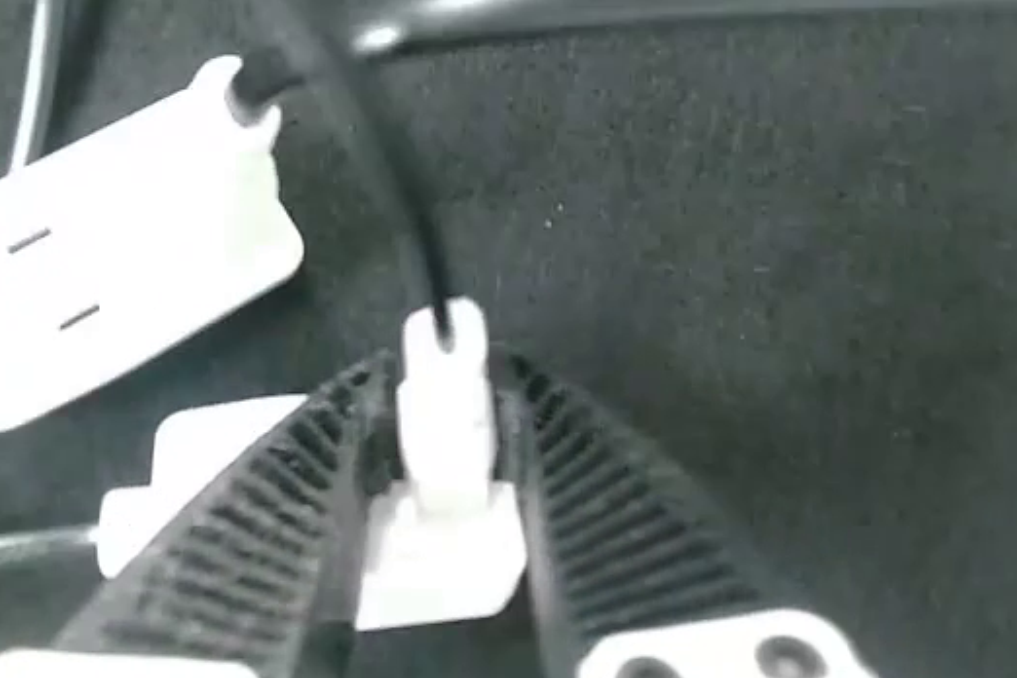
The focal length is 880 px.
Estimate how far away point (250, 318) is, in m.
0.141
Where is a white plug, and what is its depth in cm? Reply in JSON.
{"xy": [447, 445], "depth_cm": 11.5}
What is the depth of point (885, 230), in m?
0.161
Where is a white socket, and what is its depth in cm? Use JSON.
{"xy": [98, 265], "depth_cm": 11.7}
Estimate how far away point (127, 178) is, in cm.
11.5
